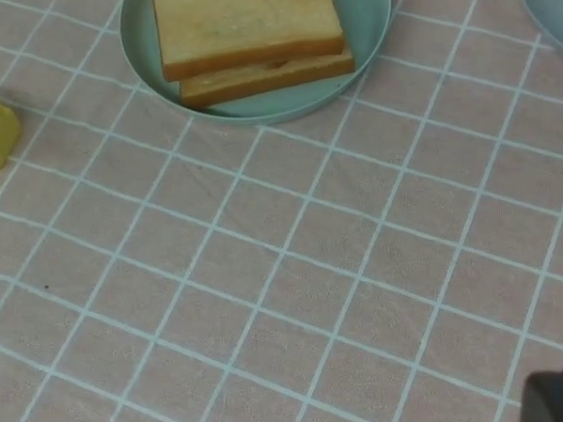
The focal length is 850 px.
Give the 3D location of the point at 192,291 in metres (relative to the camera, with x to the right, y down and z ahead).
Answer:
(-0.054, 0.049, 0.508)

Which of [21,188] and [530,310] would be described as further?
[21,188]

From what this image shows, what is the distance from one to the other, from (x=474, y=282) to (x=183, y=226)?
0.18m

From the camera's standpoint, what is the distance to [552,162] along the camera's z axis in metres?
0.53

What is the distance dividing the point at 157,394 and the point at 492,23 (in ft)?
1.09

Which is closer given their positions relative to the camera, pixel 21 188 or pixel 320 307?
pixel 320 307

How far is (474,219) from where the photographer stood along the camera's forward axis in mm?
517

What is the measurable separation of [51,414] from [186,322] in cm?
9.2

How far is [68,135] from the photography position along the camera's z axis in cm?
57.1

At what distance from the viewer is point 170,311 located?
1.649ft

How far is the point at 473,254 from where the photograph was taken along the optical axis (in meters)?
0.51

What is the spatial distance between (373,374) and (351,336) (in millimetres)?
25

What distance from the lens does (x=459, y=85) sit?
56.6 centimetres

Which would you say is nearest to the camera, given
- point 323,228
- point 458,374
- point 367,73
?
point 458,374

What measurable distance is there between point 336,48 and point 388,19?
46 millimetres

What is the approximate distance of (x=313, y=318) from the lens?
49.4 cm

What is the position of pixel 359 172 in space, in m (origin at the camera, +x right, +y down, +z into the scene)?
(0.049, -0.024, 0.539)

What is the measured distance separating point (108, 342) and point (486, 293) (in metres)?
0.22

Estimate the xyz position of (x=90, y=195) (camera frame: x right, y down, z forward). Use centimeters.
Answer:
(-12.4, -1.0, 54.7)

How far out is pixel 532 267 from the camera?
1.638 ft

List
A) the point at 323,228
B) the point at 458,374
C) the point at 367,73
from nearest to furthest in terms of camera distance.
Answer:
the point at 458,374, the point at 323,228, the point at 367,73

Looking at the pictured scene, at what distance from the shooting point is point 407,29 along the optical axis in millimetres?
593
